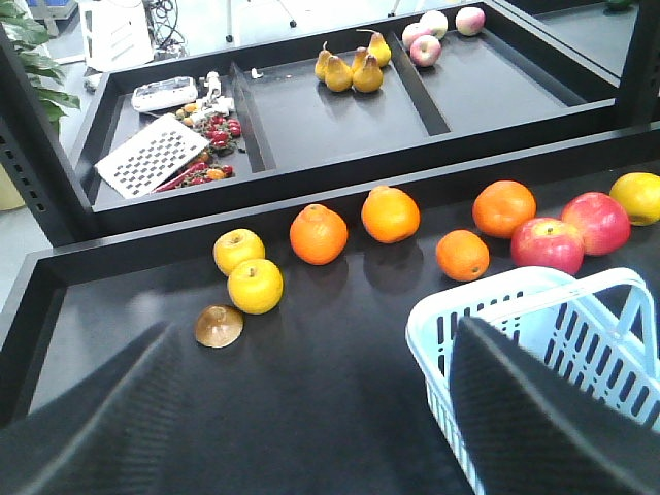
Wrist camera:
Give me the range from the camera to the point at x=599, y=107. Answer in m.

About 0.957 m.

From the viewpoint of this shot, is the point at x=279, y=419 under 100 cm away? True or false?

true

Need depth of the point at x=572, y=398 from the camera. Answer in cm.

Looks like 8.3 cm.

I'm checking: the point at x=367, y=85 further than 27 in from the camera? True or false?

true

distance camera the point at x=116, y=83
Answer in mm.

About 1420 mm from the camera.

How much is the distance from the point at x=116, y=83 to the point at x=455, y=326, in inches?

Somewhere around 47.8 in.

